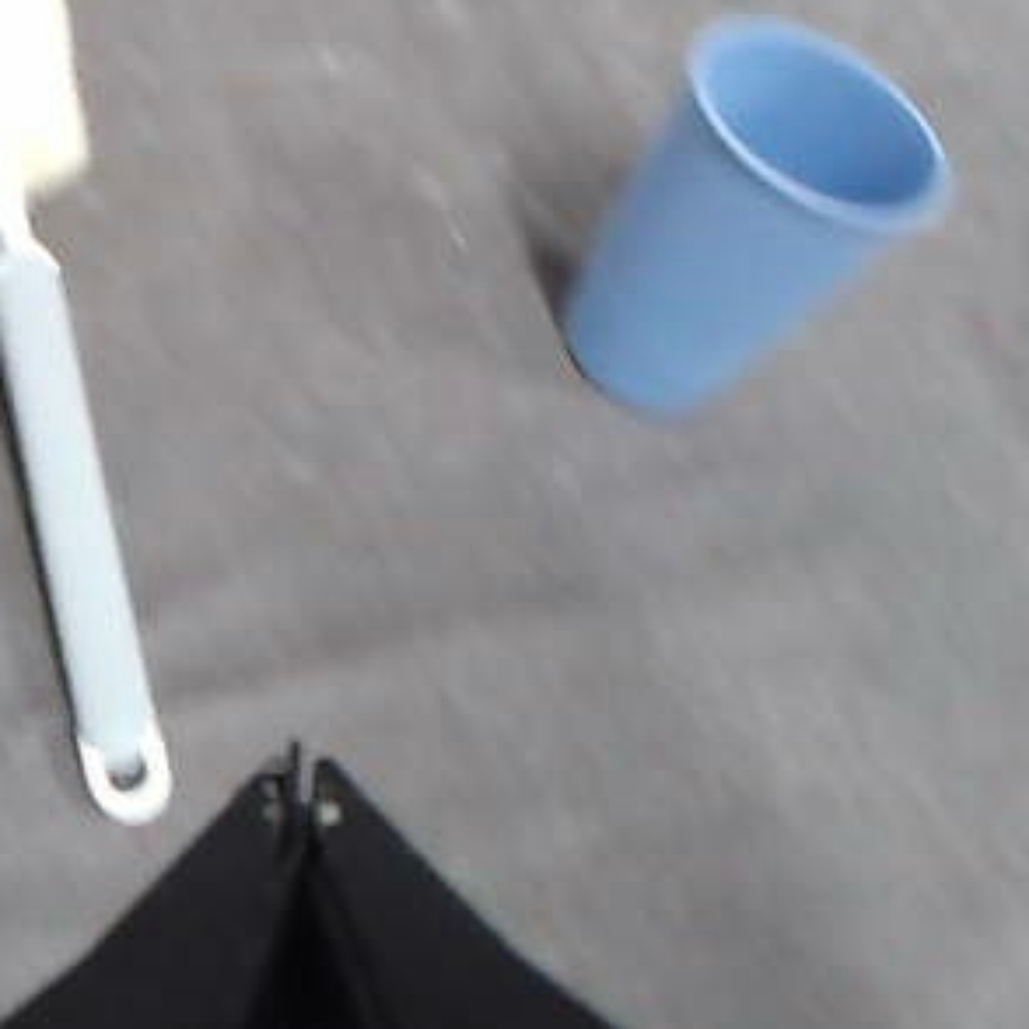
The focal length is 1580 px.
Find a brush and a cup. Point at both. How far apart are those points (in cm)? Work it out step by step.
Brush: at (47, 400), depth ≈ 41.5 cm
Cup: at (747, 222), depth ≈ 43.6 cm
Gap across the image ≈ 19.5 cm
Depth gap = 43.6 - 41.5 = 2.1 cm
Total distance = √(gap across the image² + depth gap²) = √(19.5² + 2.1²) = 19.6 cm
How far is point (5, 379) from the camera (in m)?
0.44
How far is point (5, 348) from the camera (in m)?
0.42
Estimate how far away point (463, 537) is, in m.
0.47
